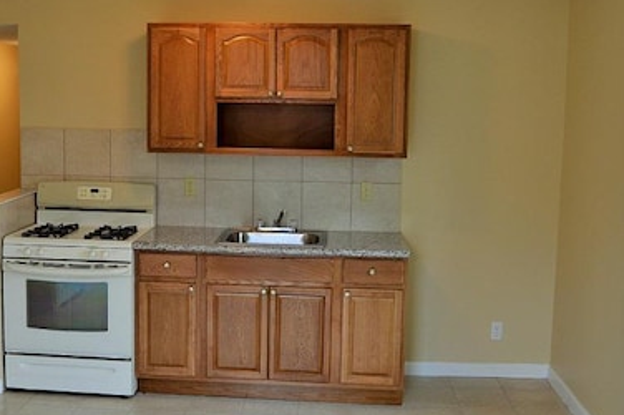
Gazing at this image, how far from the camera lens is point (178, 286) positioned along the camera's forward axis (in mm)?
4515

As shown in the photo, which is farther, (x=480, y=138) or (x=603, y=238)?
(x=480, y=138)

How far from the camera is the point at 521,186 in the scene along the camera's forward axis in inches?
197

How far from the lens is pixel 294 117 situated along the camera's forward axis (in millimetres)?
4960

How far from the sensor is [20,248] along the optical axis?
14.6 ft

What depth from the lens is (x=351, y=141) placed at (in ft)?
15.3

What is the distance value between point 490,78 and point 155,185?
219 cm

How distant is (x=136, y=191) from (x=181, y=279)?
0.81 meters

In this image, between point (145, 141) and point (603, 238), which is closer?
point (603, 238)

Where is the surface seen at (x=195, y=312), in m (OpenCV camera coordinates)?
(-0.68, 0.61, 4.53)

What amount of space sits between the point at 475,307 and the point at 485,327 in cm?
14

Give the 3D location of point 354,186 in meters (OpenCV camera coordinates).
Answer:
(0.26, -0.13, 5.01)

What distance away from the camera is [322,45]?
4.60 meters

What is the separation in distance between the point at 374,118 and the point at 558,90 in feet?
3.83

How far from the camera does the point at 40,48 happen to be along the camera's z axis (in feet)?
16.3

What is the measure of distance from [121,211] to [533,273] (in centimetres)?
262

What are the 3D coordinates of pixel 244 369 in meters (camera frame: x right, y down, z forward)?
(-0.39, 0.93, 4.57)

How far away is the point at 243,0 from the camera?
191 inches

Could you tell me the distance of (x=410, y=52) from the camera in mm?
4835

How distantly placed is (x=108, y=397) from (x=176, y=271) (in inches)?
33.0
